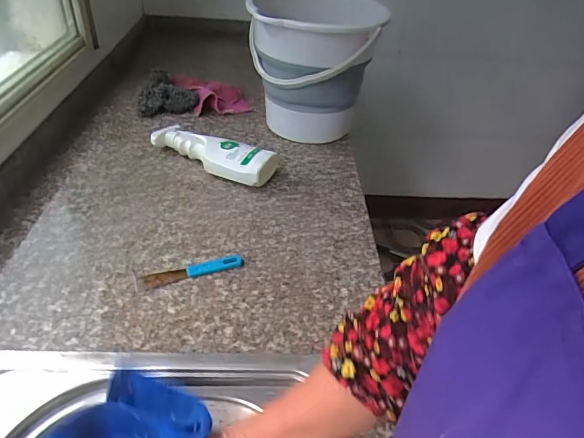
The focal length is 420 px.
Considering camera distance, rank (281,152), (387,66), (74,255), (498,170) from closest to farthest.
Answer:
(74,255)
(281,152)
(387,66)
(498,170)

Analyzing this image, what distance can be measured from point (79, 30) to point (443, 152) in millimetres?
1168

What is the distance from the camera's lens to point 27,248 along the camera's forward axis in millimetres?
565

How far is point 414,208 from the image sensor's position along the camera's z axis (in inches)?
65.02

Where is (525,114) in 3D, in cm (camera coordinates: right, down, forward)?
(80.2, -35.9, 141.8)

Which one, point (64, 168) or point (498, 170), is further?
point (498, 170)

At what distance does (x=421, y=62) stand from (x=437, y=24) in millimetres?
122

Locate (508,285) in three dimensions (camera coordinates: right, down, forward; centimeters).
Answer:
(10.5, 3.2, 20.4)

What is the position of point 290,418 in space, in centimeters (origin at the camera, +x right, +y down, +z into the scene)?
(-0.1, 16.1, 35.0)

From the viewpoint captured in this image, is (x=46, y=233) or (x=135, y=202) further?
(x=135, y=202)

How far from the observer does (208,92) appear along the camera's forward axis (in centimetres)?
81.9

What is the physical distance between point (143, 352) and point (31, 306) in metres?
0.152

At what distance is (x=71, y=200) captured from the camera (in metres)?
0.636

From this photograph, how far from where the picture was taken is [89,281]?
1.762ft

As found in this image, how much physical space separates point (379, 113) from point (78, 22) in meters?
0.843

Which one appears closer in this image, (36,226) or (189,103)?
(36,226)

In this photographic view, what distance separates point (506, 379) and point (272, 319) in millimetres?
361

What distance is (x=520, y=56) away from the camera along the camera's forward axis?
123.4 cm

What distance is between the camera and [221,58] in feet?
3.706

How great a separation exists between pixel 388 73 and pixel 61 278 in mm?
930

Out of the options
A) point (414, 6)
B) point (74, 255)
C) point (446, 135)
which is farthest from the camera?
point (446, 135)

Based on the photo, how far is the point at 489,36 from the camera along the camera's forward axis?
1.113 metres

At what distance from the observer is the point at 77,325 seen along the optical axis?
49.1 centimetres
